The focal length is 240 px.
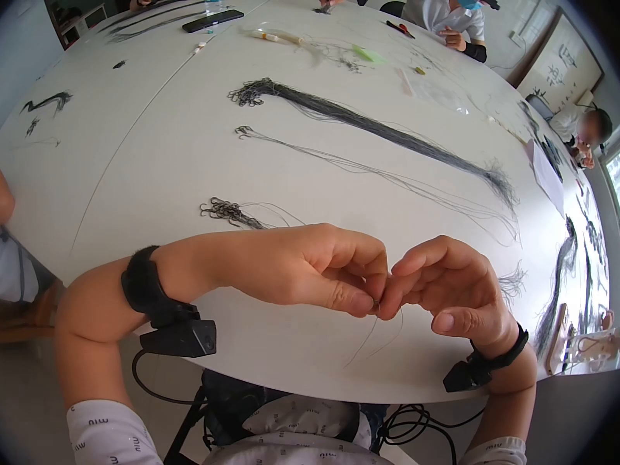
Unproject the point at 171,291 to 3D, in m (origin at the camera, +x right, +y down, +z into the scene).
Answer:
(-0.097, 0.042, 0.143)

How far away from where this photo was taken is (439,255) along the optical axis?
0.448 ft

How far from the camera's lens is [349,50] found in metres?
0.39

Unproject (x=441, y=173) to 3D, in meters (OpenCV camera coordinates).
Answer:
(0.201, -0.088, 0.313)

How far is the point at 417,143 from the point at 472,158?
13.6cm

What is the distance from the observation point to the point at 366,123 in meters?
0.32

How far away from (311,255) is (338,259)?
0.02 meters

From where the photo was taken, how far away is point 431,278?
15.5 cm

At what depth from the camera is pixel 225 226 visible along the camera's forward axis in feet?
0.81

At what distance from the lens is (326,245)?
14.2cm

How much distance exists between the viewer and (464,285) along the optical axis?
147 mm

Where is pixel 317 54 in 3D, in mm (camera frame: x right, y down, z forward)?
(23, -346, 366)

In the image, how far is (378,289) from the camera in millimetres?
151

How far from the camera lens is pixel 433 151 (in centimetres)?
32.8
